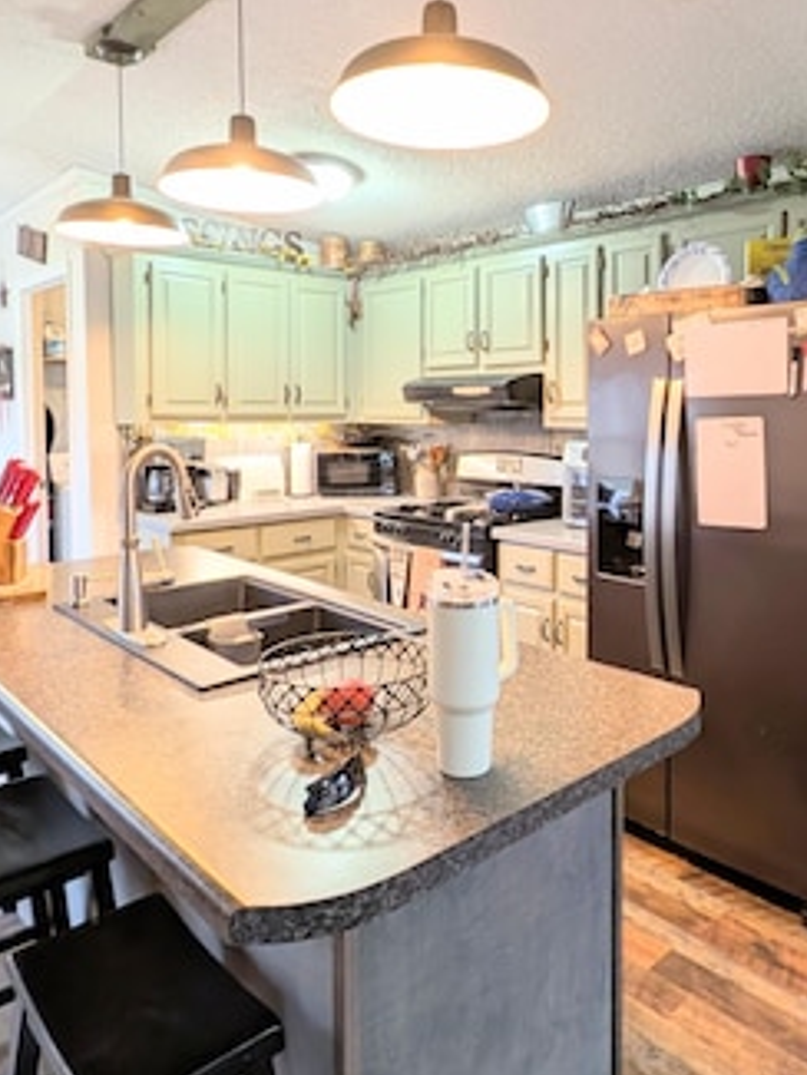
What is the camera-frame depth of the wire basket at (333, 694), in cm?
141.3
